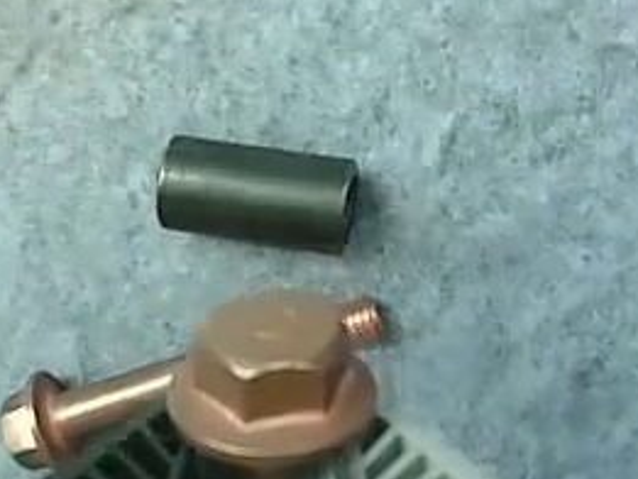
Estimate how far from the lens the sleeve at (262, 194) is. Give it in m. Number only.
0.194
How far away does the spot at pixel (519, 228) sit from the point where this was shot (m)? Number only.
0.204
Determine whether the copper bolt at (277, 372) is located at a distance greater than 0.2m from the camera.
No.
